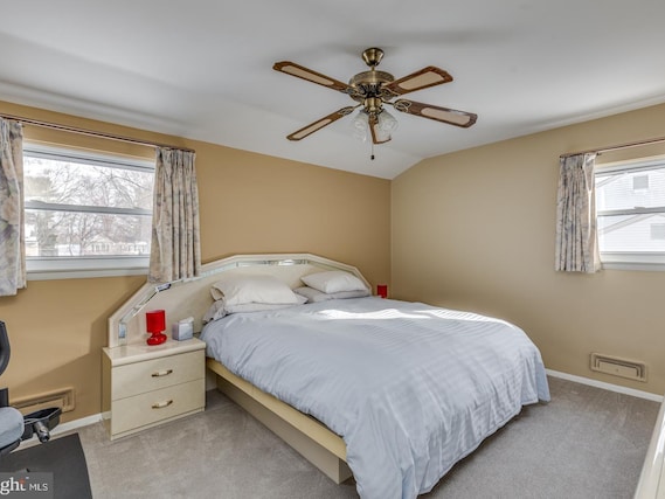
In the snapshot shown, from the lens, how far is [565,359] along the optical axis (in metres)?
3.47

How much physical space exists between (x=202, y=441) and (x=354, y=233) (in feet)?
9.89

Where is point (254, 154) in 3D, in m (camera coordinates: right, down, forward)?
(-0.83, -1.01, 3.81)

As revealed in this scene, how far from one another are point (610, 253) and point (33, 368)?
15.9 ft

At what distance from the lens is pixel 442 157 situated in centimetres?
450

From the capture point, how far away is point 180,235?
3.12m

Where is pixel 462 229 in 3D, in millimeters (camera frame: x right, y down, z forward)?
(1609, -246, 4319)

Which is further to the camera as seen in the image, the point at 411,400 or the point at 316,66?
the point at 316,66

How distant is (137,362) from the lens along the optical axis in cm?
262

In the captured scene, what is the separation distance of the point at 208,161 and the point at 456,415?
301cm

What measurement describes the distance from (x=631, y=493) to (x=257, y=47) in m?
3.28

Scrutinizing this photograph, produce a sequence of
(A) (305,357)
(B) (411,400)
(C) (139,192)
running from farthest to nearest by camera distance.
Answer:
(C) (139,192) → (A) (305,357) → (B) (411,400)

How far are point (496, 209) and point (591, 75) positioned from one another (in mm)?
1715

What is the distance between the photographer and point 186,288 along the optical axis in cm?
327

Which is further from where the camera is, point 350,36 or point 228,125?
point 228,125

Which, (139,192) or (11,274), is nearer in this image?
(11,274)

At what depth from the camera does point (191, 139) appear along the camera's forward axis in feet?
11.1

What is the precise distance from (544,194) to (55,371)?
15.0 feet

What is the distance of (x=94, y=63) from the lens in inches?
92.0

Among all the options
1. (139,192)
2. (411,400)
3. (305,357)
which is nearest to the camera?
(411,400)

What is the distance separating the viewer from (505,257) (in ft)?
12.9

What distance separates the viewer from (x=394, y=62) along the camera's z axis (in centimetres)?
231

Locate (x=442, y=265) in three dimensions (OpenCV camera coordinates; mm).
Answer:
(1428, 212, 4534)
